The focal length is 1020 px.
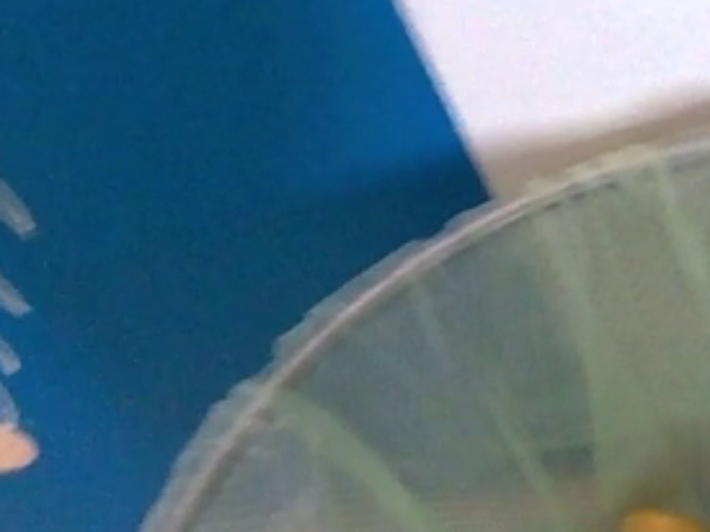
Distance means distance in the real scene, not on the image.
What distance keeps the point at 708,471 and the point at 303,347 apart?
0.152m

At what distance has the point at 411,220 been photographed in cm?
28.9

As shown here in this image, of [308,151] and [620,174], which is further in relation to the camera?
[308,151]

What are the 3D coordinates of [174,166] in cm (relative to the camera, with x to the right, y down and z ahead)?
(-4.8, -2.7, 28.6)

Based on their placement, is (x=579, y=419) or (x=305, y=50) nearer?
(x=305, y=50)

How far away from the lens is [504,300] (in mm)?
268

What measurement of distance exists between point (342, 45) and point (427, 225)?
63 mm

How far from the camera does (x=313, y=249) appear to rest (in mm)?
302

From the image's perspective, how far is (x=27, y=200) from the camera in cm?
30.2

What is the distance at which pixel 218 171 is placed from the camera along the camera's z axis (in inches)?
11.20

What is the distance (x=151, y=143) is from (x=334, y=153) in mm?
49

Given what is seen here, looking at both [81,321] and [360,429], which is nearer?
[360,429]

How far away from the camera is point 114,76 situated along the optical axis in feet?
0.869

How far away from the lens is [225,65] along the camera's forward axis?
0.258m

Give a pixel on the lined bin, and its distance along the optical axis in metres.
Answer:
(422, 448), 0.277 metres

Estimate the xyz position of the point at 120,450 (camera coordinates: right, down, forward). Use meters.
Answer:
(-0.087, 0.070, 0.396)

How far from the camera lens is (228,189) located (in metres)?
0.289
